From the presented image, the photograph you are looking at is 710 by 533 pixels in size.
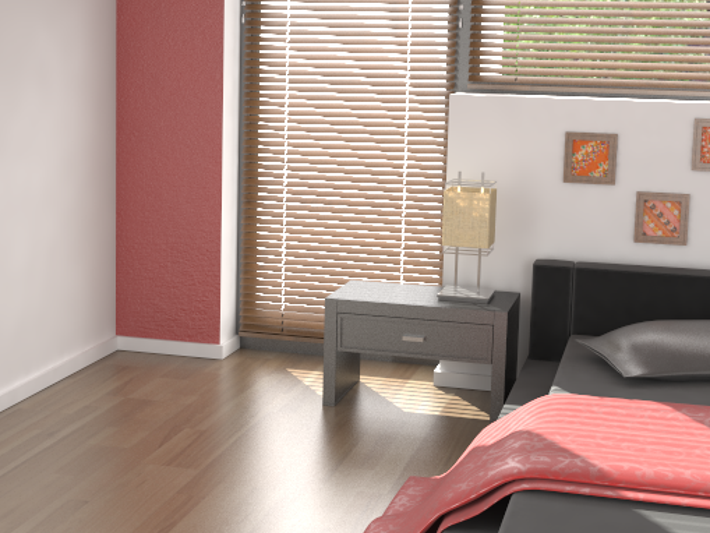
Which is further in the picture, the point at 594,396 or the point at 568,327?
the point at 568,327

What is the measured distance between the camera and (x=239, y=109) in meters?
5.49

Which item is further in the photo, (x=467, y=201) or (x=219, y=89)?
(x=219, y=89)

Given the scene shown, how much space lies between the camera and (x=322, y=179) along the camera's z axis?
5.41 metres

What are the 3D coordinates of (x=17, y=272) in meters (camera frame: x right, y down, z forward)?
(-1.28, 0.02, 4.69)

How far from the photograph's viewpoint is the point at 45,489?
3.85 metres

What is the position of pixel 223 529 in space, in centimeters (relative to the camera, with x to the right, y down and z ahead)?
(-38, 75, 357)

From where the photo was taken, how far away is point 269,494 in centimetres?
386

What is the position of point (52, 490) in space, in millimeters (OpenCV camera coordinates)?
(-933, 688, 3837)

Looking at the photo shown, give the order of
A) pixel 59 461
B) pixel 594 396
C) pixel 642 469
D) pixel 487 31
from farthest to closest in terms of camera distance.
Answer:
pixel 487 31
pixel 59 461
pixel 594 396
pixel 642 469

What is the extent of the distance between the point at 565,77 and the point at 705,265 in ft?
3.21

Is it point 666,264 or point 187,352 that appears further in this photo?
point 187,352

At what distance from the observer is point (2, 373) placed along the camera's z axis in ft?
15.2

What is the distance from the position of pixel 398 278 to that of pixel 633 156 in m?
1.18

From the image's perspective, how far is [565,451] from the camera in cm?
321

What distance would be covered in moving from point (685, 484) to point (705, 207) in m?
1.99

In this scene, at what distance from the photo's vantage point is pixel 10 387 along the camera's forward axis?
185 inches

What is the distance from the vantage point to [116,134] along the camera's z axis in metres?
5.43

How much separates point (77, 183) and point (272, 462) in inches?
64.6

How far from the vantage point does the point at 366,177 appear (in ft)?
17.7

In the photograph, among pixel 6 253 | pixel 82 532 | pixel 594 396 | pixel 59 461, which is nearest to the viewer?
pixel 82 532

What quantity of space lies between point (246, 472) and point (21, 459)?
2.46 ft

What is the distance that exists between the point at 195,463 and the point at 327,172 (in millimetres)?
1717
